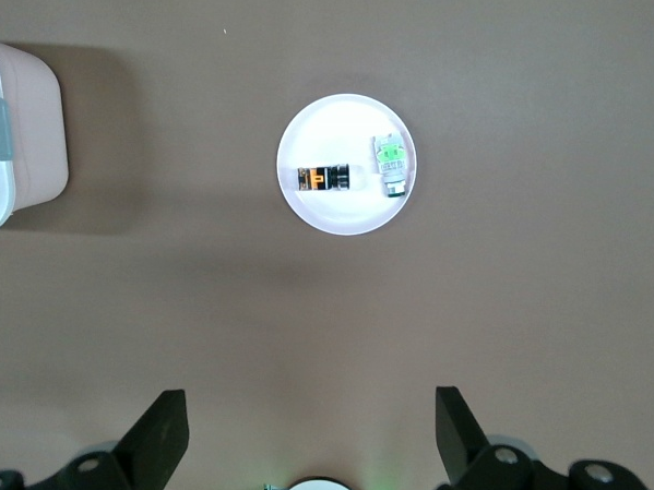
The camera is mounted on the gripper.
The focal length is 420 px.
Depth to the small pale pink plate seen at (x=339, y=214), please. Answer in centimetres. Reply in plain English.
Roughly 58.3 cm.
depth check: the point at (x=31, y=427) vs the orange switch seen at (x=323, y=179), which is farther
Reply in plain English.
My answer is the point at (x=31, y=427).
Estimate the true distance between the small pale pink plate seen at (x=339, y=214) and the point at (x=327, y=8). Answer in centimetres. Reply in plain English.
They're about 26.4 cm apart.
Depth estimate for the white lidded box seen at (x=18, y=131), please. Answer in centimetres. Reply in plain English.
I'd say 48.7 cm.
How far is the point at (x=442, y=265) located from the white lidded box seen at (x=18, y=131) (centimetres)? Reply in plain English.
Roughly 55.0 cm.
What is the distance between the point at (x=31, y=427) and the point at (x=640, y=199), measured point to point (centimetres)? Reply in plain English.
Close to 100.6 cm.
Say the depth of the point at (x=640, y=199). Answer in centimetres. Reply in plain English.
Around 54.8 cm.
Work out which of the point at (x=143, y=111) and the point at (x=145, y=399) is closer to the camera. Reply in plain English.
It looks like the point at (x=143, y=111) is nearer.
